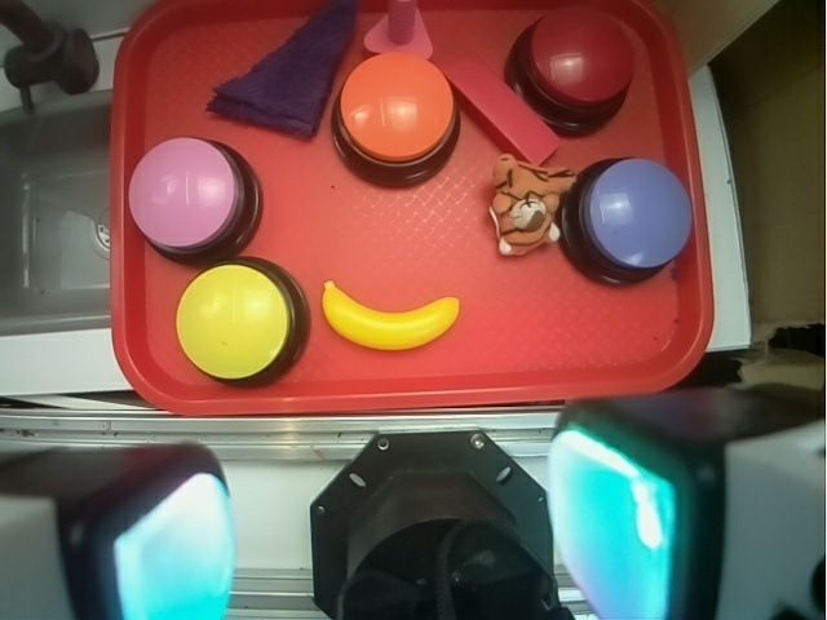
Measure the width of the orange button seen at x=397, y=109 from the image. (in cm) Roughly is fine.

7

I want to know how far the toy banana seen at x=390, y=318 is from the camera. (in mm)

275

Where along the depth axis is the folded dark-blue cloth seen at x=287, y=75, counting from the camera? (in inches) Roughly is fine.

11

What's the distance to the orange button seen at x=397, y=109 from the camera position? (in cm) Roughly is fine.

26

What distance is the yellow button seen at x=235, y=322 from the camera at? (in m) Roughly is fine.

0.25

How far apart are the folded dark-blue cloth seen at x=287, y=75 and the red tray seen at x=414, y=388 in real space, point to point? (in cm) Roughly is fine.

23

